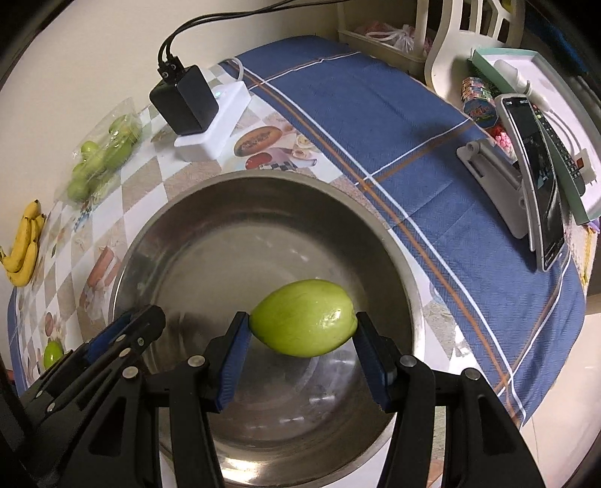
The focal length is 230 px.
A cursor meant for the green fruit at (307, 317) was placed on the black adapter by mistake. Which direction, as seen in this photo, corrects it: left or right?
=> right
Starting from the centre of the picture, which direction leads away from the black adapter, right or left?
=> right
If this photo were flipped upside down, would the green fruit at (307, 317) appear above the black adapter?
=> yes
